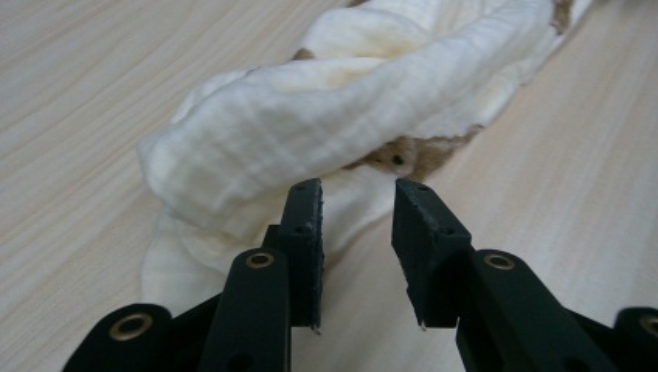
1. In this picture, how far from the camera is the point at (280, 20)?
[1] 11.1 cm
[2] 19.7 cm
[2] 19.7 cm
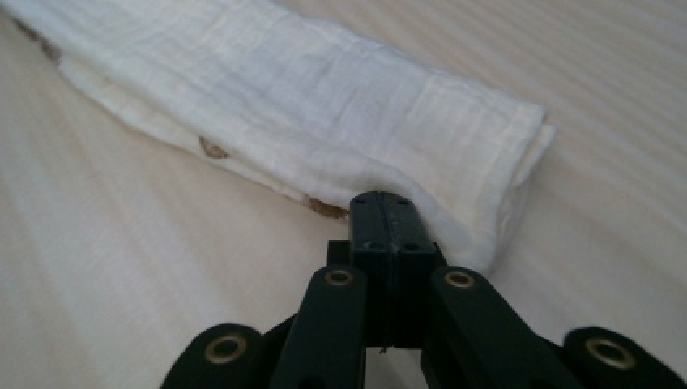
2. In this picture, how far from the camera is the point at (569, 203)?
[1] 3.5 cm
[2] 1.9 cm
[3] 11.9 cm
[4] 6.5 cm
[3] 11.9 cm
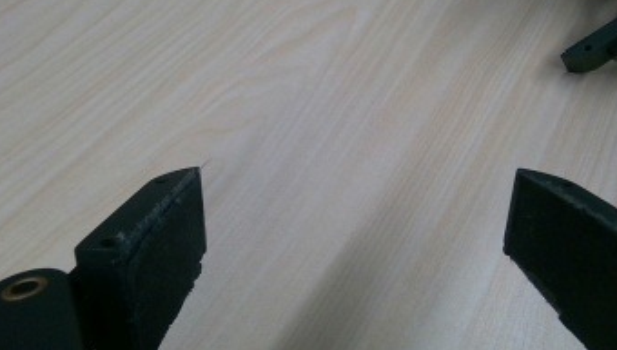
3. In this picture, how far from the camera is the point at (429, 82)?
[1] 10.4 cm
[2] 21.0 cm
[2] 21.0 cm
